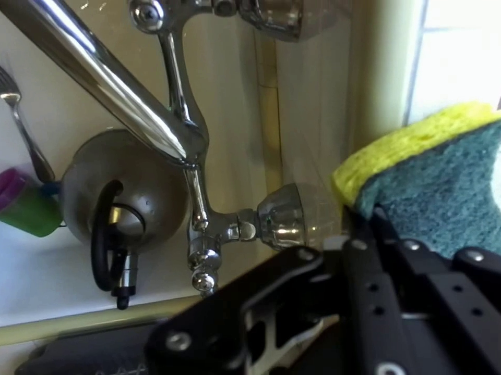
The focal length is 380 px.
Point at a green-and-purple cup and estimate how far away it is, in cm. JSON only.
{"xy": [34, 210], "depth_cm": 59.2}
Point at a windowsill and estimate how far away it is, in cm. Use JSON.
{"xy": [466, 57], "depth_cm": 15.1}
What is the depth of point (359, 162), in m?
0.156
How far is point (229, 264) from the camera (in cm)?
64.6
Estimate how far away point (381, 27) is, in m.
0.144
